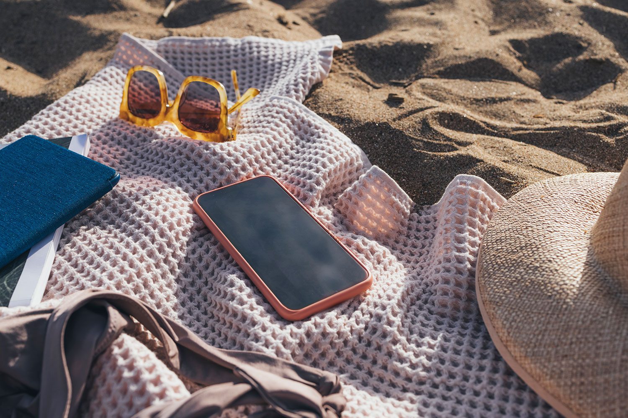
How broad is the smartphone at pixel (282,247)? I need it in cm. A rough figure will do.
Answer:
7 centimeters.
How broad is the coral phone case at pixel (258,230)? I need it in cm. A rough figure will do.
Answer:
7 centimeters.
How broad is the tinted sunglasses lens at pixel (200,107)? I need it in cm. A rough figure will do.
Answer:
5 centimeters.
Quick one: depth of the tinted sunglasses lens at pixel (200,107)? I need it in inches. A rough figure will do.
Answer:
27 inches.
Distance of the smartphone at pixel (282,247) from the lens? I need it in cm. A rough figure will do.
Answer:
58 centimeters.
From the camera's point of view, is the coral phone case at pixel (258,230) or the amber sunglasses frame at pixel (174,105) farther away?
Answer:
The amber sunglasses frame.
